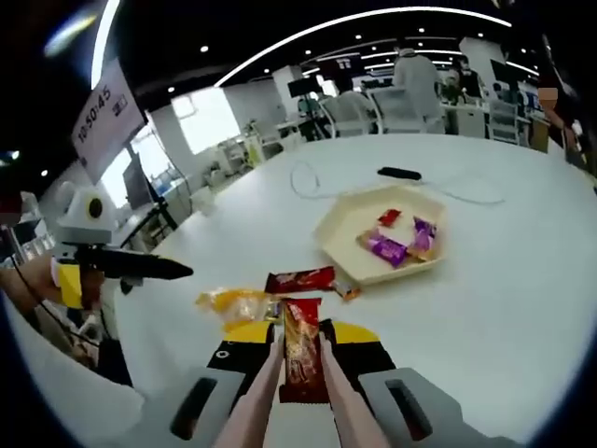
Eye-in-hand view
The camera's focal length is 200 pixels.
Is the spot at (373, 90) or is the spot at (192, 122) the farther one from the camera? spot at (192, 122)
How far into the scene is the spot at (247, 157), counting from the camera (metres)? 3.95
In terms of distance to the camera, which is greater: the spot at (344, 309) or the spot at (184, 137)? spot at (184, 137)
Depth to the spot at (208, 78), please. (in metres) 3.52
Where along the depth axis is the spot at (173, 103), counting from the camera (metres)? 3.25
